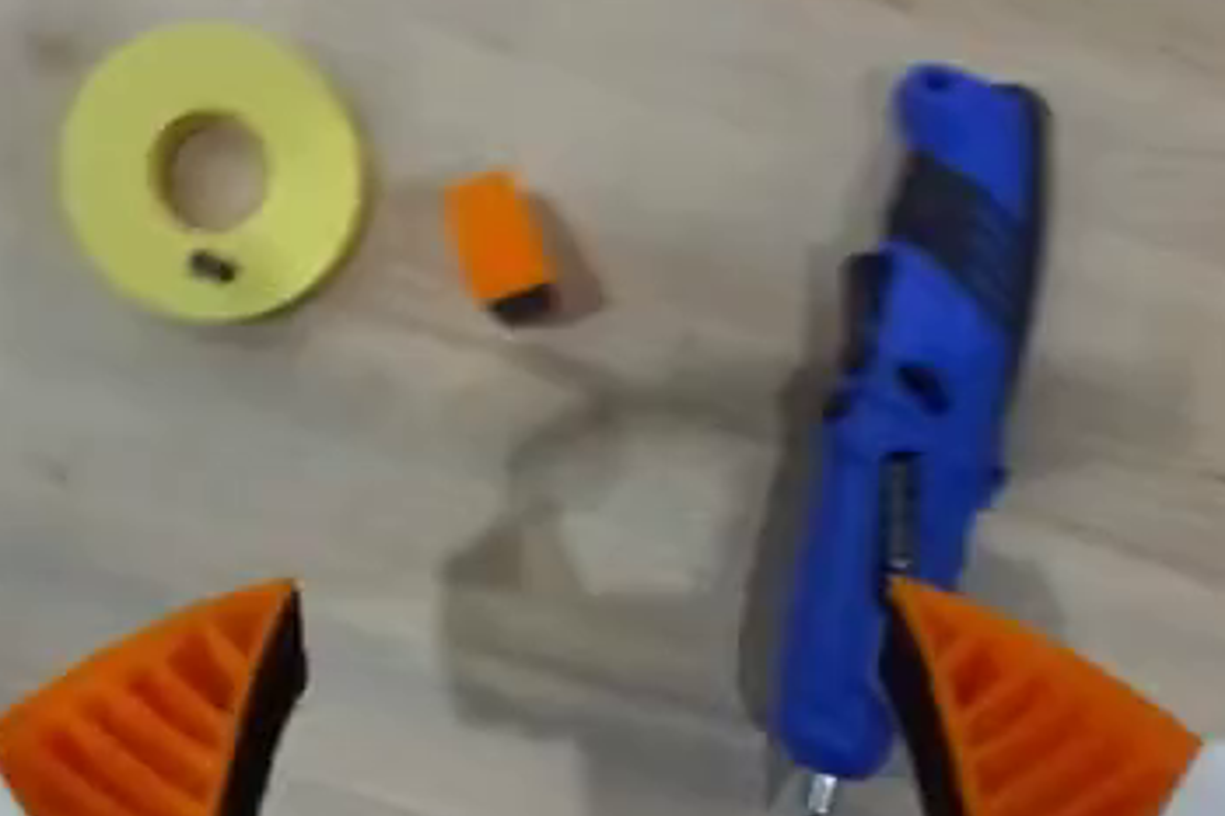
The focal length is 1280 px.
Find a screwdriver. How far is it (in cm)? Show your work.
Pixel: (911, 411)
Edges: (809, 776), (1005, 85)
Span in pixels = sqrt((1005 - 809)^2 + (776 - 85)^2) = 718 px
Actual span: about 20.3 cm
Distance = focal length * actual span / span in pixels = 1280 * 20.3 / 718 = 36.2 cm
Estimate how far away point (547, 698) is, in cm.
41.0
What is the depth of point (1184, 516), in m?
0.399
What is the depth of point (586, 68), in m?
0.390
